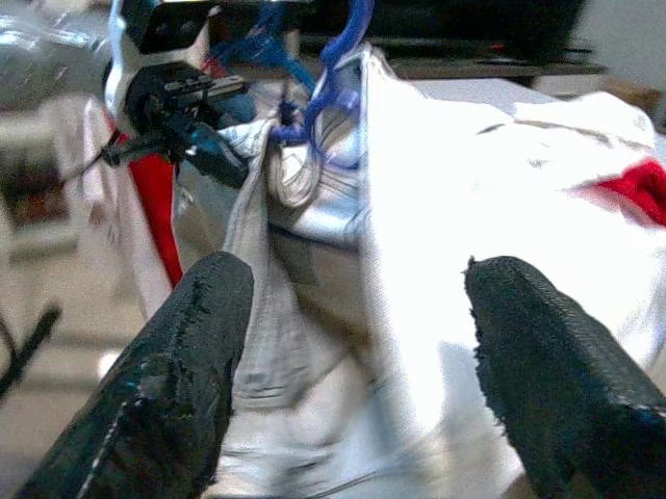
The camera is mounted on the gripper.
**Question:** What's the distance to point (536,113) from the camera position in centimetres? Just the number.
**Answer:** 59.7

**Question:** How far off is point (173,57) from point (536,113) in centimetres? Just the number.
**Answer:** 51.6

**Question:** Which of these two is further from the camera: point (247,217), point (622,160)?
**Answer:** point (622,160)

